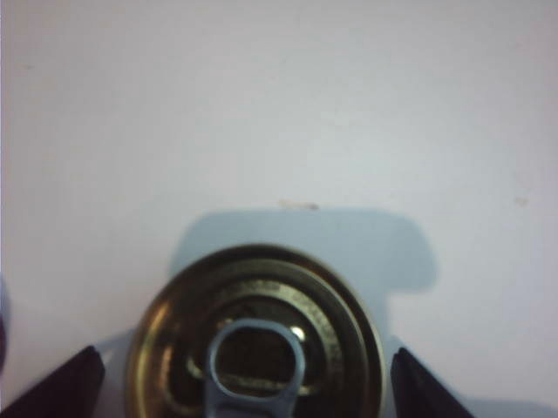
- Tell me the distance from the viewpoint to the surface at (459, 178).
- ~13.0 centimeters
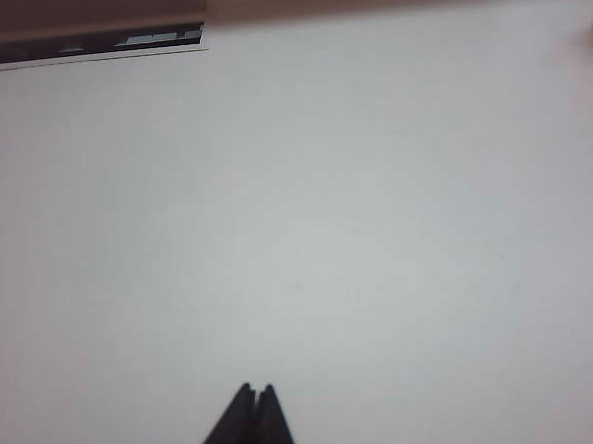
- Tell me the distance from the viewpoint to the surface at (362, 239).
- ~34.2 centimeters
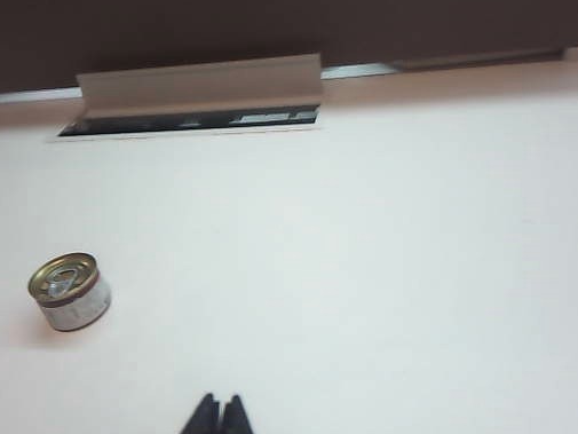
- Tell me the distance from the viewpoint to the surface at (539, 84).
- ~65.4 centimeters
